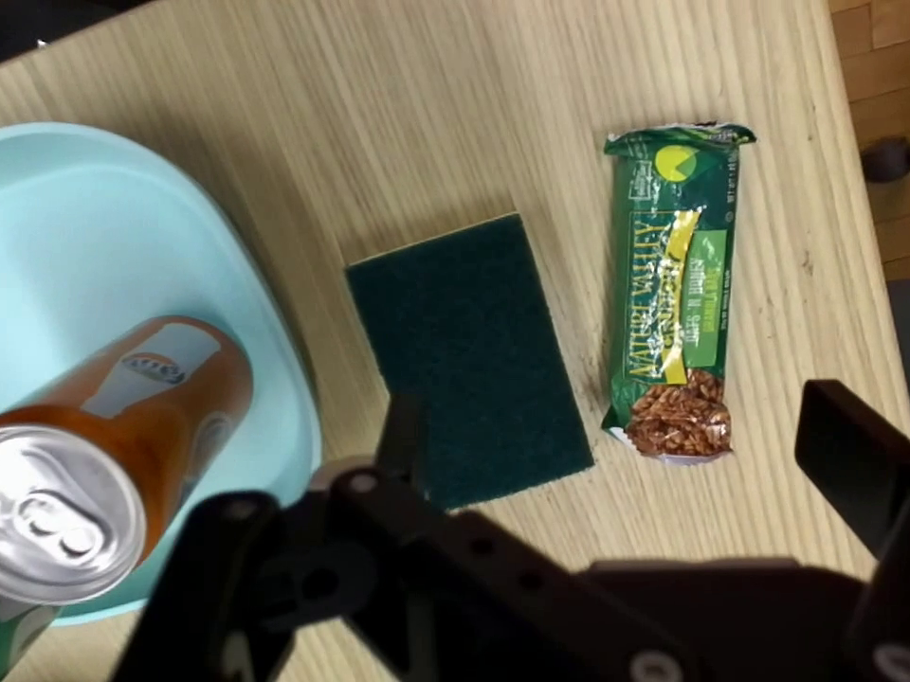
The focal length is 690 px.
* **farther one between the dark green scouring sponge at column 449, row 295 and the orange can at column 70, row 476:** dark green scouring sponge
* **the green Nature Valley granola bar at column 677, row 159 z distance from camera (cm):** 24.7
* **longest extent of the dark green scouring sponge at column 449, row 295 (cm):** 11.0
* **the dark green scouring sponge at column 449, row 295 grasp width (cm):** 6.8
